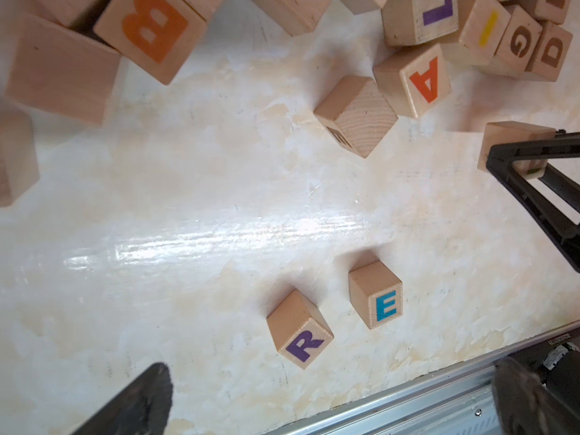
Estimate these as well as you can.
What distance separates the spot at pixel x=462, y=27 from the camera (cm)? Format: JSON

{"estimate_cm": 15.9}

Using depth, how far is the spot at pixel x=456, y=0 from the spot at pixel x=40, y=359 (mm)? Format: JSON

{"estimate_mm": 285}

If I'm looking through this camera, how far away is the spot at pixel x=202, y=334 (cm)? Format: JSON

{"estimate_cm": 21.9}

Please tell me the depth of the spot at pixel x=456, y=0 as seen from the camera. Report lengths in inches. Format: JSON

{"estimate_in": 5.9}

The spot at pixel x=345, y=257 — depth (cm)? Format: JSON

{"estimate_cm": 23.2}

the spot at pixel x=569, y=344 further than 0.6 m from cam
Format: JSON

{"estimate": false}

